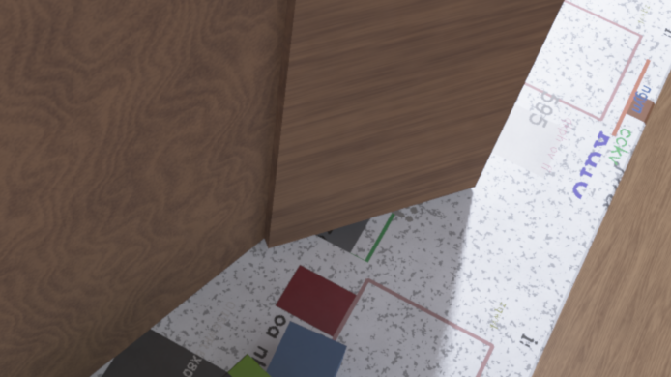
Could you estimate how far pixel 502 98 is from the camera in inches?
22.87

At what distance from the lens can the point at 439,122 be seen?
22.77 inches

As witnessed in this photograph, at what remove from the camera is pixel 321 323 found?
0.632 m

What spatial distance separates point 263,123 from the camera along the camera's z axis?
0.518m

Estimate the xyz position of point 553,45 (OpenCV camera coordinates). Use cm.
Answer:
(15.7, -10.3, 74.9)

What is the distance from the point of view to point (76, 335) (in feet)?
1.770

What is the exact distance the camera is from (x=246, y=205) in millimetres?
585

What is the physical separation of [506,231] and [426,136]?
119 millimetres

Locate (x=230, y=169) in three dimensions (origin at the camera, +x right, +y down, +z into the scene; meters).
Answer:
(-0.054, -0.010, 0.530)

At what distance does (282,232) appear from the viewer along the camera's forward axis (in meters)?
0.633

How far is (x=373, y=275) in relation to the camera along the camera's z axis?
2.133ft

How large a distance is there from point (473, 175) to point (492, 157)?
4.1 centimetres

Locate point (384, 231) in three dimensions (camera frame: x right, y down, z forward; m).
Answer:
(0.031, 0.028, 0.665)

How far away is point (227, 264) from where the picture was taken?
0.637m

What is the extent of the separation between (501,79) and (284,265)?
18.3cm
